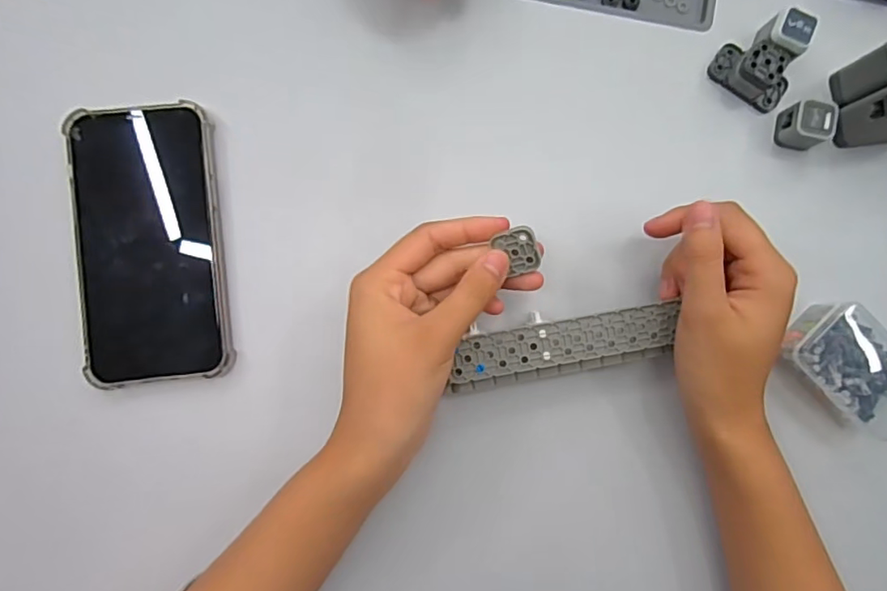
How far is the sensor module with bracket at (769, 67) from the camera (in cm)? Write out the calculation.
Opposite edges: (796, 8), (739, 98)
Real span ≈ 6.7 cm
Apparent span = √((796 − 739)² + (98 − 8)²) = 107 px
Focal length ≈ 540 px
Depth = focal length × real span / apparent span = 540 × 6.7 / 107 = 33.8 cm
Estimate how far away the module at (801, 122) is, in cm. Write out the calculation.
Opposite edges: (774, 126), (837, 125)
Real span ≈ 3.9 cm
Apparent span = √((837 − 774)² + (126 − 125)²) = 63 px
Depth = focal length × real span / apparent span = 540 × 3.9 / 63 = 33.4 cm
